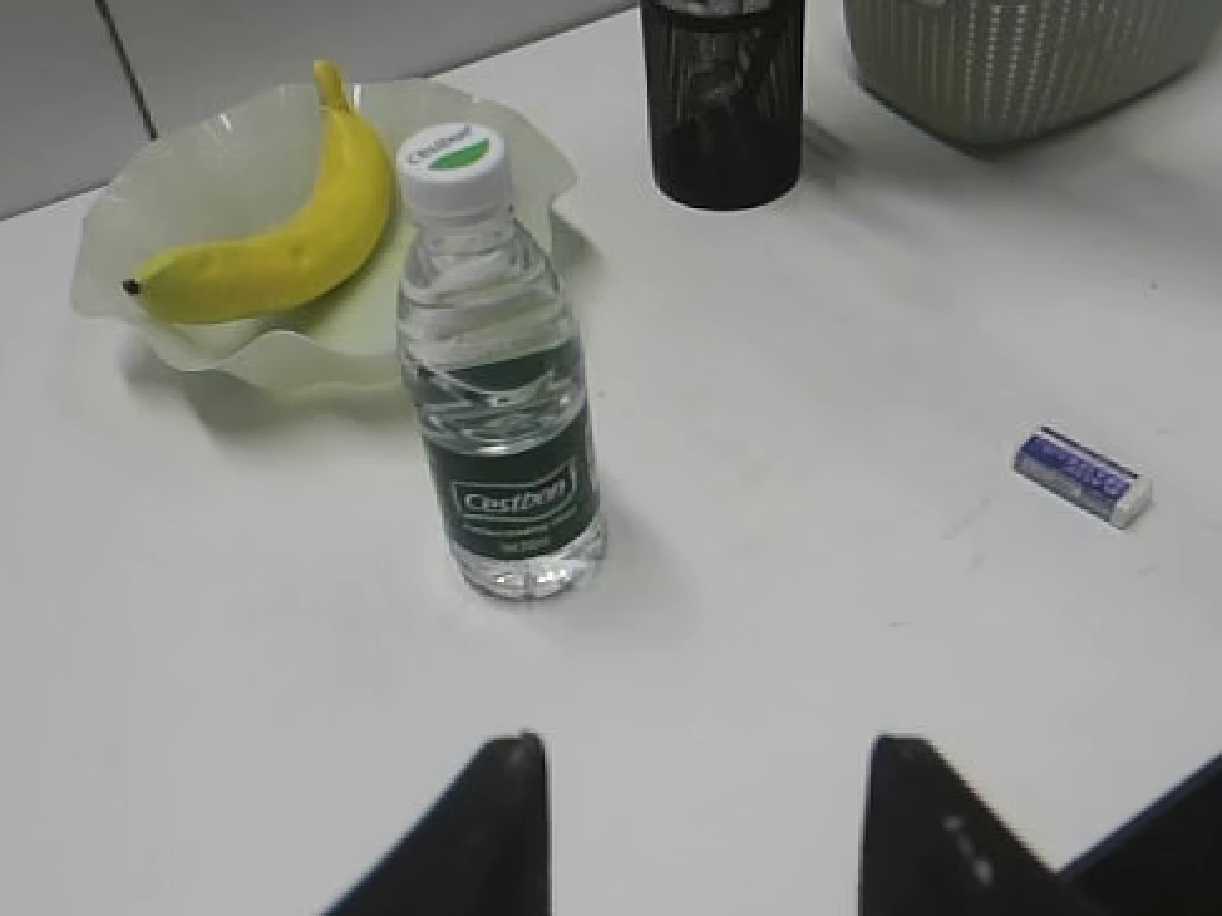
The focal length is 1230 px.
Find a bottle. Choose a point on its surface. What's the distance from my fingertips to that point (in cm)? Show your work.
Where the fingertips would meet: pixel (704, 854), depth ≈ 12.0 cm
Bottle: pixel (488, 337), depth ≈ 37.0 cm
Ahead = object depth − fingertip depth = 37.0 − 12.0 = 25.0 cm
Right of the fingertips ≈ -5.9 cm
Down from the fingertips ≈ -8.1 cm
Straight-line distance = √(ahead² + right² + down²) = √(25.0² + (-5.9)² + (-8.1)²) = 26.9 cm
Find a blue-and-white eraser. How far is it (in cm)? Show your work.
Pixel: (1052, 458)
Edge pixels: (1024, 445), (1143, 509)
Apparent size = √((1143 − 1024)² + (509 − 445)²) = 135 px
Actual size ≈ 5.0 cm
Depth = focal length × actual size ÷ apparent size = 1230 × 5.0 ÷ 135 = 45.6 cm
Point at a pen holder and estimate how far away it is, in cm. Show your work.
Pixel: (721, 74)
Edge pixels: (648, 81), (801, 77)
Apparent size = √((801 − 648)² + (81 − 77)²) = 153 px
Actual size ≈ 7.3 cm
Depth = focal length × actual size ÷ apparent size = 1230 × 7.3 ÷ 153 = 58.7 cm
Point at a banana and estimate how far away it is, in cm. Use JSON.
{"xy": [287, 264], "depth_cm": 54.0}
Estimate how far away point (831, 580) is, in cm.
45.3
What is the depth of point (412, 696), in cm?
42.7
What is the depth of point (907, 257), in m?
0.59
